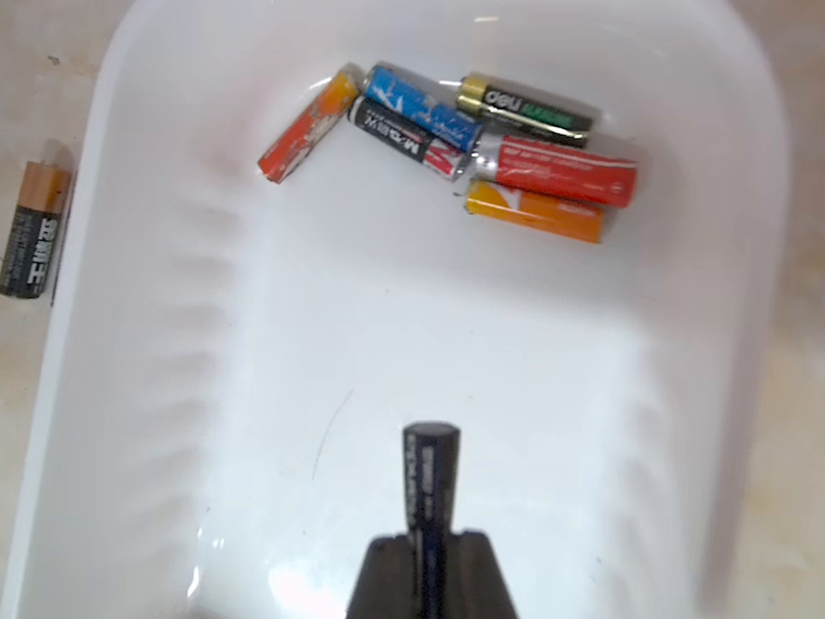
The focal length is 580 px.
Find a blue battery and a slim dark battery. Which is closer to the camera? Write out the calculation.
Blue battery: at (392, 88), depth: about 19.1 cm
Slim dark battery: at (26, 259), depth: about 21.9 cm
Comparison: 19.1 < 21.9
Answer: blue battery
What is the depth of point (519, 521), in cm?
18.4
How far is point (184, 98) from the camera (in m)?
0.17
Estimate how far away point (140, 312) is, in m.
0.17
